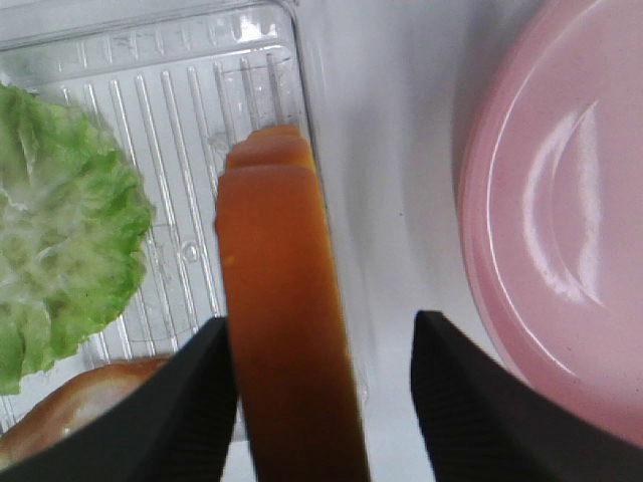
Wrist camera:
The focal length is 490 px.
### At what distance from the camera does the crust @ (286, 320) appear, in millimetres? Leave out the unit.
80

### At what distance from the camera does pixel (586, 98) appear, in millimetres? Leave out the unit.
193

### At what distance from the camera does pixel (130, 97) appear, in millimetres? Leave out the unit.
208

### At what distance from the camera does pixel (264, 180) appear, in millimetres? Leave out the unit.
89

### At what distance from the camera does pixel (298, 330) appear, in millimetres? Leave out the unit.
80

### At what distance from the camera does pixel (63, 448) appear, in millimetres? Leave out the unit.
68

